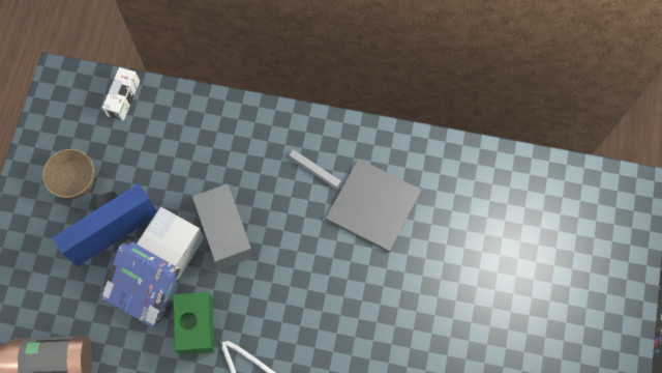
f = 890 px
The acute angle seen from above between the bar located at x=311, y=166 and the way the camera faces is 56°.
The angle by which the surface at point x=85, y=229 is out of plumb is 89°.
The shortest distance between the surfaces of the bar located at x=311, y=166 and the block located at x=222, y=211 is 8.5 cm.
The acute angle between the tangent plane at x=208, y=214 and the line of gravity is 90°.
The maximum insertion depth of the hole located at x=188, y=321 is 1.2 cm.
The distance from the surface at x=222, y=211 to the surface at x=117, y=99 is 20.3 cm.
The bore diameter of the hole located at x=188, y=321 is 2.0 cm.
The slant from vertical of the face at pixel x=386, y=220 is 90°.
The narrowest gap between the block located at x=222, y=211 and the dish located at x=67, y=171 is 12.6 cm.
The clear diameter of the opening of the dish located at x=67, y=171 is 5.8 cm.
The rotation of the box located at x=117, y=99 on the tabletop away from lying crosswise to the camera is 73°.
